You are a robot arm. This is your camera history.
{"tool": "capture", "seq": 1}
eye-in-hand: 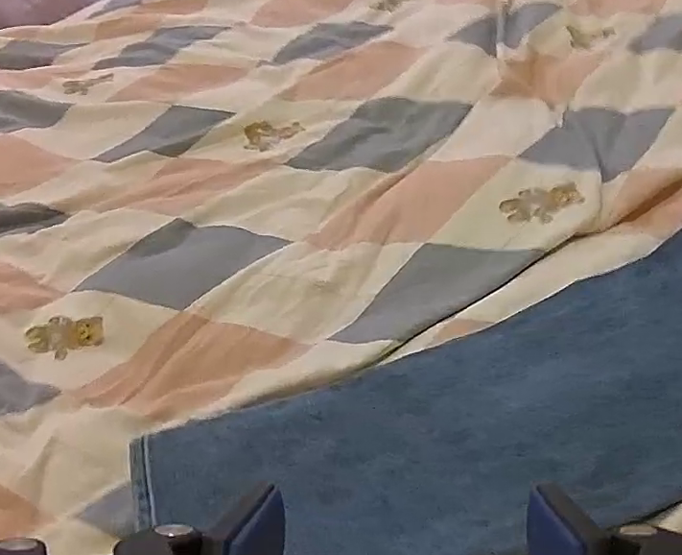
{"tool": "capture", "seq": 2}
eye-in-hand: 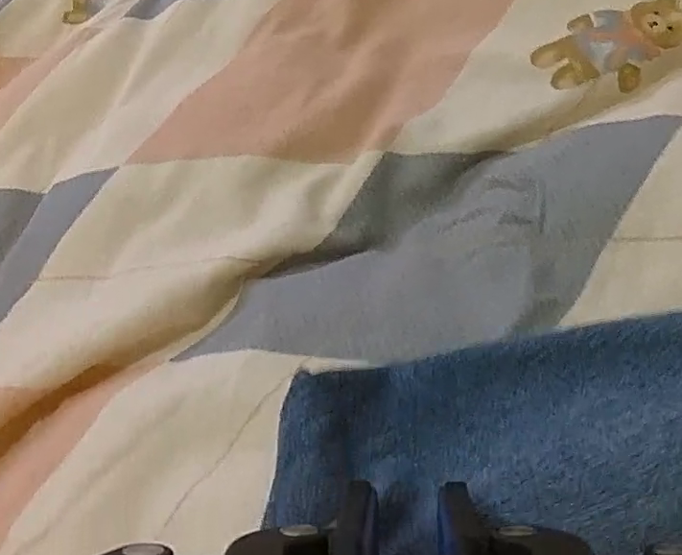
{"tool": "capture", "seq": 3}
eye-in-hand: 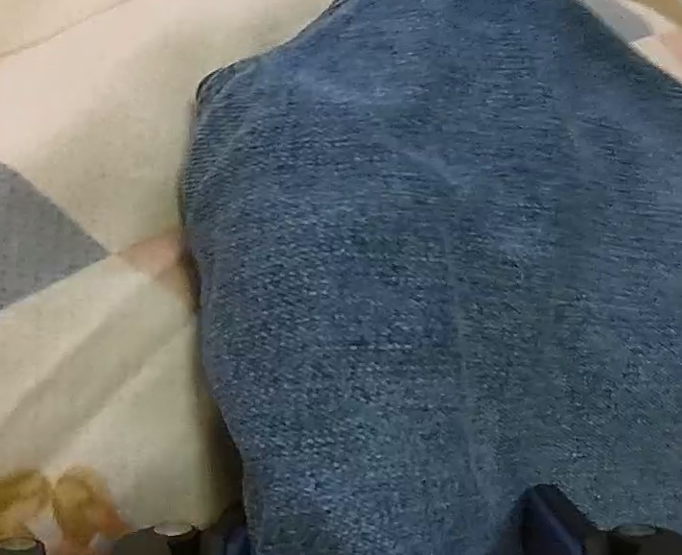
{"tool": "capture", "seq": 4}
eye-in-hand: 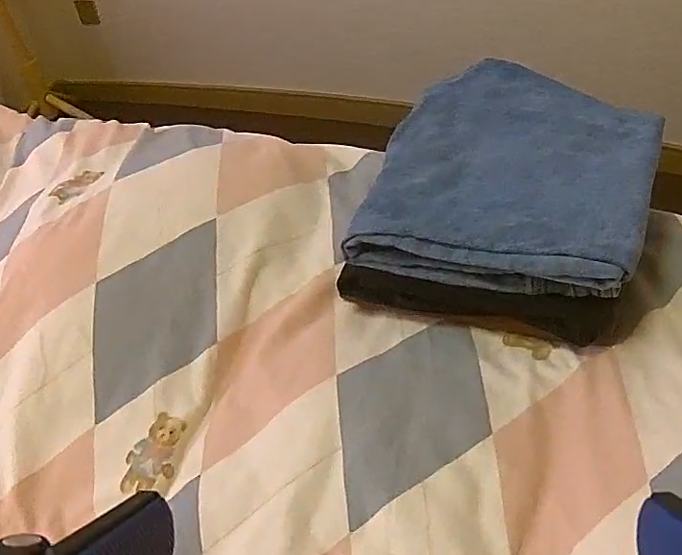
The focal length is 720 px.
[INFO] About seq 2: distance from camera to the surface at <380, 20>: 348 millimeters
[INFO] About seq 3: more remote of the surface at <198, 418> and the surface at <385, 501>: The surface at <198, 418>
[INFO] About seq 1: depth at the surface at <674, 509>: 431 millimeters
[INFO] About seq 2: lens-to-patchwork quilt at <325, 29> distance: 354 millimeters
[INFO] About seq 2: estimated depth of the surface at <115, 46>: 403 millimeters
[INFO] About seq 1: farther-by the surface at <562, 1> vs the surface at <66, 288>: 235 millimeters
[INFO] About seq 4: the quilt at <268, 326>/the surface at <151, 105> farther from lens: The surface at <151, 105>
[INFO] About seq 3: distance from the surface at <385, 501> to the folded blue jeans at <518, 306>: 49 millimeters
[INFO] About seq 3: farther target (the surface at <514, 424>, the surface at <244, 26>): The surface at <244, 26>
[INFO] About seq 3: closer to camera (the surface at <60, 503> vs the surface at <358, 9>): The surface at <60, 503>
